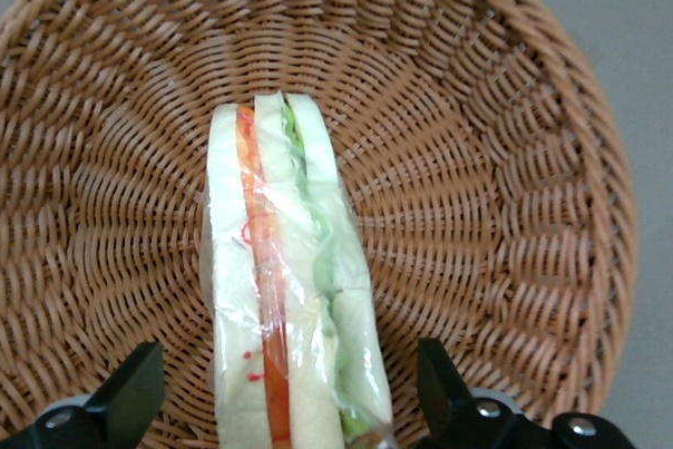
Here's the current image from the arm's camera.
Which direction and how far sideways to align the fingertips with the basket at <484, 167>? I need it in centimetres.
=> right by 9.5 centimetres
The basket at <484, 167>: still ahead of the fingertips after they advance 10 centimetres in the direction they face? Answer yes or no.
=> no
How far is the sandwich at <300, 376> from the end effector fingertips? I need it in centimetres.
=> ~5.2 centimetres
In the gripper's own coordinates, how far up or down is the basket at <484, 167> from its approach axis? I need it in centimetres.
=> up by 5.3 centimetres
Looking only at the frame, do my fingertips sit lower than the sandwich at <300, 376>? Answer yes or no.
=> no
